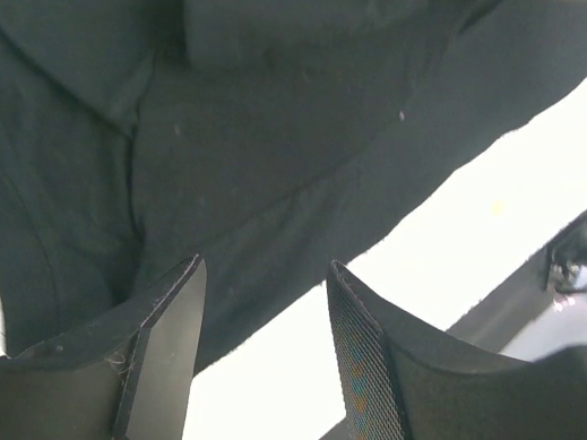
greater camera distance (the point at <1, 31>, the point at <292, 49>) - the point at <292, 49>
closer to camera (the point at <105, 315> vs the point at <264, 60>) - the point at <105, 315>
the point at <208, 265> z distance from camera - 22.7 cm
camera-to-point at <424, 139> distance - 34.2 cm
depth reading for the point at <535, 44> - 39.3 cm
